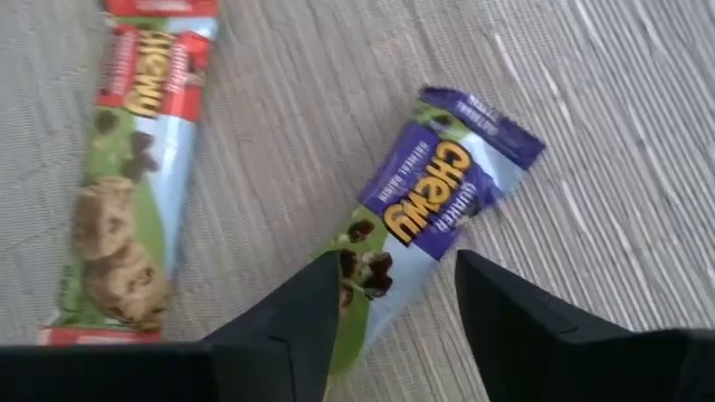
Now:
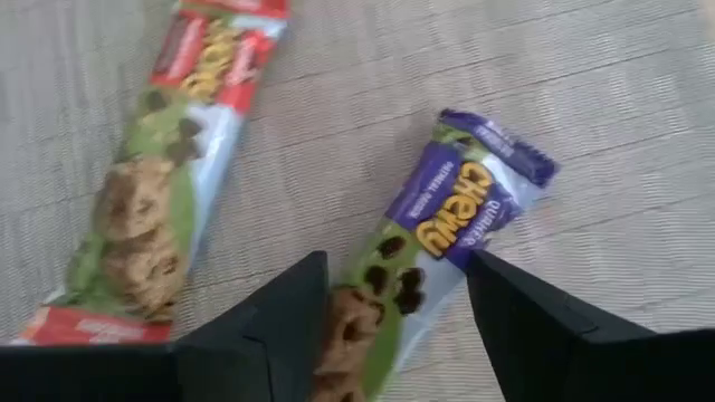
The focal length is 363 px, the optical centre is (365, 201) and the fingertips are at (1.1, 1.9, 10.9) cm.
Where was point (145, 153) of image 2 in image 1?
[104, 175]
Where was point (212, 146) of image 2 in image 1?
[167, 158]
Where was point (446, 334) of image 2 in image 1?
[413, 317]
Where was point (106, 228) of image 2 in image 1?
[83, 250]
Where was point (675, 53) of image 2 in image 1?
out of view
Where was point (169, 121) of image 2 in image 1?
[119, 140]
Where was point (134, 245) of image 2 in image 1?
[110, 262]
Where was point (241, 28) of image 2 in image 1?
[174, 34]
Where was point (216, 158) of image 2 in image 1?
[172, 168]
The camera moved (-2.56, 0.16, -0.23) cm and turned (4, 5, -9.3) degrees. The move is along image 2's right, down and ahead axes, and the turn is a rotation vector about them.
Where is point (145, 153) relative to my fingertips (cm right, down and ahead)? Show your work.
In image 1: (104, 175)
Lens distortion: small
Corrected for the turn = (104, 175) rotated by (-4, -5, 9.3) degrees = (61, 152)
Shift in x = 61 − 145 = -84 px
Pixels from centre = 61 − 365 = -304 px
Depth = (focal length × move right − pixels from centre × move ahead) / shift = (363 × (-2.56) − (-304) × (-0.23)) / (-84) = (-929.28 − 69.92) / (-84) = -999.2 / (-84) = 11.9 cm
Right of the camera = (x − centre x) × depth / focal length = (145 − 365) × 11.9 / 363 = -7.2 cm
Down from the camera = (y − centre y) × depth / focal length = (153 − 201) × 11.9 / 363 = -1.6 cm
Offset = (right, down, depth) − fingertips = (-7.2, -1.6, 11.9) − (1.1, 1.9, 10.9) = (-8.3, -3.5, 1.0) cm
Between the fingers? no
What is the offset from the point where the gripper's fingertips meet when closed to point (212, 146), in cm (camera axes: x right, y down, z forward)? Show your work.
In image 1: (167, 158)
Lens distortion: small
Corrected for the turn = (167, 158) rotated by (-4, -5, 9.3) degrees = (134, 146)
Shift in x = 134 − 212 = -78 px
Pixels from centre = 134 − 365 = -231 px
Depth = (focal length × move right − pixels from centre × move ahead) / shift = (363 × (-2.56) − (-231) × (-0.23)) / (-78) = (-929.28 − 53.13) / (-78) = -982.41 / (-78) = 12.6 cm
Right of the camera = (x − centre x) × depth / focal length = (212 − 365) × 12.6 / 363 = -5.3 cm
Down from the camera = (y − centre y) × depth / focal length = (146 − 201) × 12.6 / 363 = -1.9 cm
Offset = (right, down, depth) − fingertips = (-5.3, -1.9, 12.6) − (1.1, 1.9, 10.9) = (-6.4, -3.8, 1.7) cm
Between the fingers? no
